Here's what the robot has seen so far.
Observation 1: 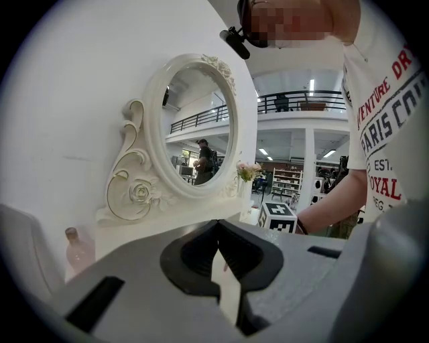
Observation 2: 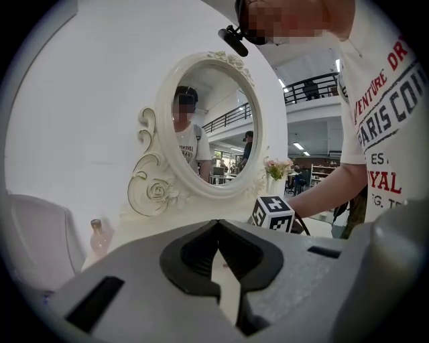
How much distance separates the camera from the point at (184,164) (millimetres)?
~301 millimetres
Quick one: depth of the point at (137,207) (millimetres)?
~236 millimetres
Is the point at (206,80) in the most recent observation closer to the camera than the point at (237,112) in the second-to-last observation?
yes
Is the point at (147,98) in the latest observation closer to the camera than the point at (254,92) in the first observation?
yes
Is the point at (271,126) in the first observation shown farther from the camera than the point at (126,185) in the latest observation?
yes
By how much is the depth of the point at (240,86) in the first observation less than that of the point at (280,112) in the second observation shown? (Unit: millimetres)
106 millimetres
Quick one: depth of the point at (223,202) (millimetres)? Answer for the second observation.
~420 millimetres
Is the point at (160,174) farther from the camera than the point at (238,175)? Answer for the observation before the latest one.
no
